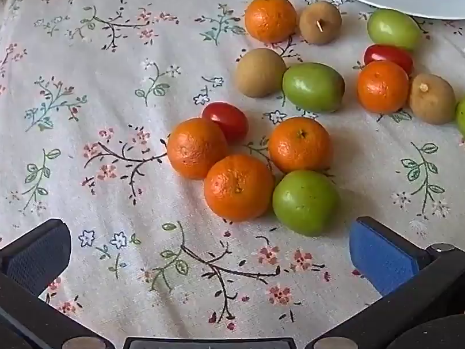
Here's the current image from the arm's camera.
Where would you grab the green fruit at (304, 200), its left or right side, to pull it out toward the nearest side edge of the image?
Right
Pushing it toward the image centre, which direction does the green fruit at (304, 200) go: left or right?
Left
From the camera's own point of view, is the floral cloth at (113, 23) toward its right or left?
Left
